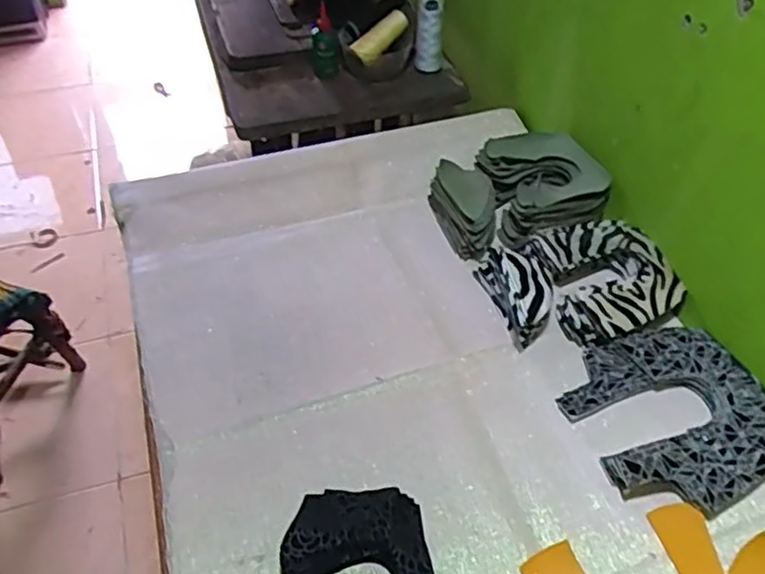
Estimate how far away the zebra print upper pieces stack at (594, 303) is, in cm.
80.4
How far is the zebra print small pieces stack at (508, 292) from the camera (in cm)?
79.4
